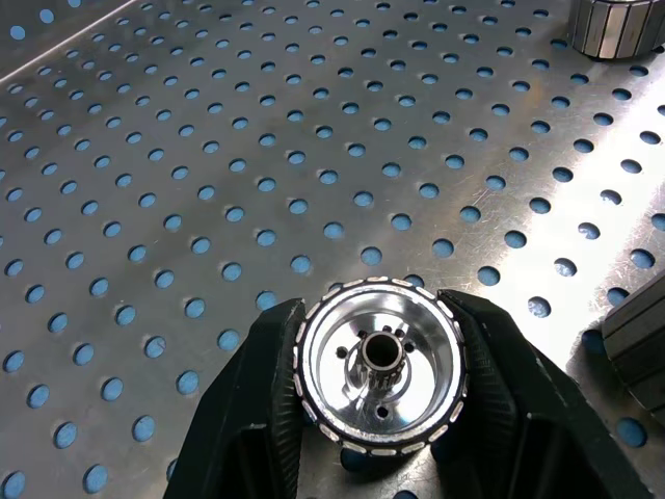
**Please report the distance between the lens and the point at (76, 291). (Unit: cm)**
13.2 cm

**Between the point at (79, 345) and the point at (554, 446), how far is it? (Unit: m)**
0.126 m

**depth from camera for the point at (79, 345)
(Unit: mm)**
122 mm

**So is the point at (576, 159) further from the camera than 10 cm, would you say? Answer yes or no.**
Yes

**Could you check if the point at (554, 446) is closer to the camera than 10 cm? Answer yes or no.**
Yes

